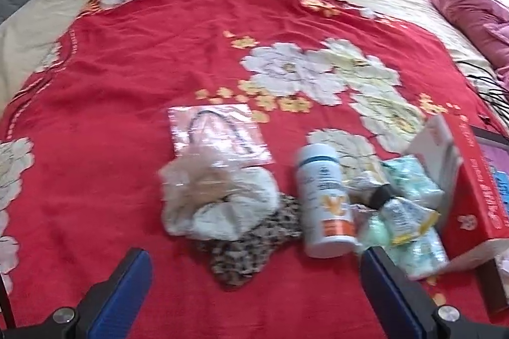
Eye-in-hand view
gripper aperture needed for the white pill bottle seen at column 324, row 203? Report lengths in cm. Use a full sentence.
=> The physical width of the white pill bottle seen at column 324, row 203 comes out to 4.8cm.
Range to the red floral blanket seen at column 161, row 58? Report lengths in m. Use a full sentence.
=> The red floral blanket seen at column 161, row 58 lies at roughly 0.412m from the camera.
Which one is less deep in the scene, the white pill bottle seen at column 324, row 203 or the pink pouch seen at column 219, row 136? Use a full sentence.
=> Between the white pill bottle seen at column 324, row 203 and the pink pouch seen at column 219, row 136, the one closer to the camera is the white pill bottle.
